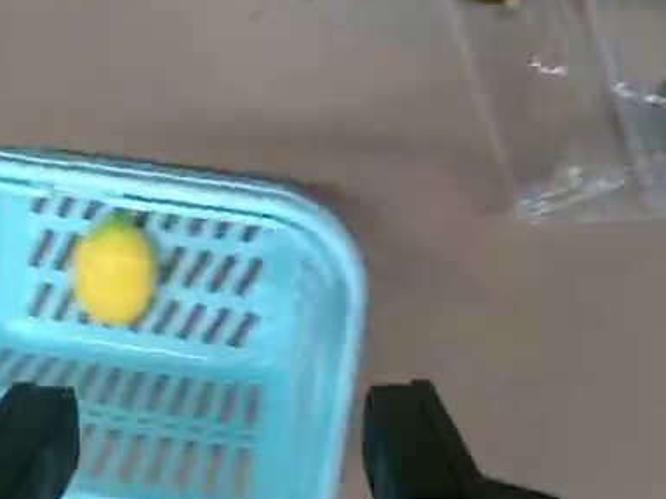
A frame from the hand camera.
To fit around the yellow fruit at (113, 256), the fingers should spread 6.0 cm.
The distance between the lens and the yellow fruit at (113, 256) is 50.6 cm.
